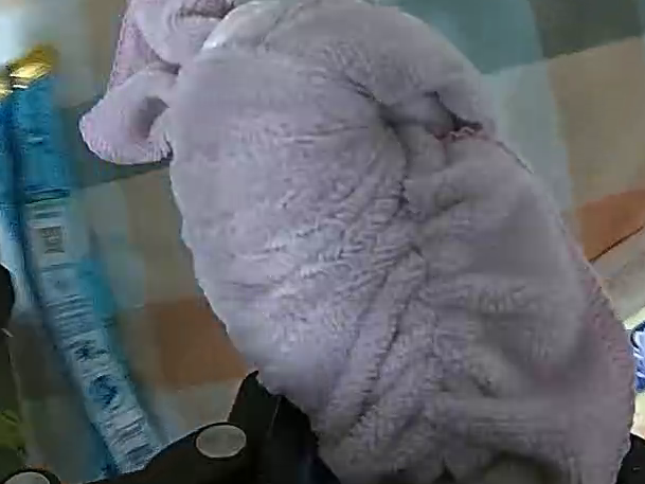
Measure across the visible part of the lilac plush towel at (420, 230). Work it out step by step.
Physical span ≈ 4.4 cm
Endpoints: (234, 342), (526, 168)
Apparent span = √((526 − 234)² + (342 − 168)²) = 340 px
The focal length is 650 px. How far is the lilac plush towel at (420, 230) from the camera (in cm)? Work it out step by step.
Depth = focal length × physical span / apparent span = 650 × 4.4 / 340 = 8.4 cm
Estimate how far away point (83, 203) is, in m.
0.20
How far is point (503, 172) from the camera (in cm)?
8.0
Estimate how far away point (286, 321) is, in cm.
7.8
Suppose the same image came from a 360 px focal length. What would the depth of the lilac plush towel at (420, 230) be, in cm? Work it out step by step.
Depth = focal length × physical span / apparent span = 360 × 4.4 / 340 = 4.7 cm
